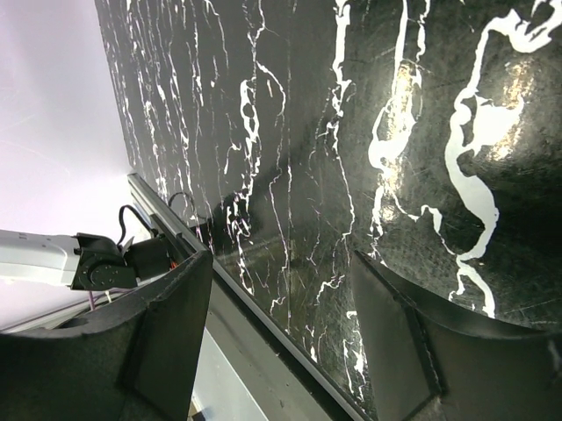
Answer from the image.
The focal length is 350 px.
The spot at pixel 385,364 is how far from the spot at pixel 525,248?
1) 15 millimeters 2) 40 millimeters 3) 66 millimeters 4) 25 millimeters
3) 66 millimeters
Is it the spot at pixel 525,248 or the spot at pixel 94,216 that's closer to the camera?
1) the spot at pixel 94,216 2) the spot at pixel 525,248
2) the spot at pixel 525,248
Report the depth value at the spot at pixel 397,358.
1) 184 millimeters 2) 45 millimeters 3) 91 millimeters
3) 91 millimeters
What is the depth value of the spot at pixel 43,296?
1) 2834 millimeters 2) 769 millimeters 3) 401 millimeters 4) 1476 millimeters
2) 769 millimeters
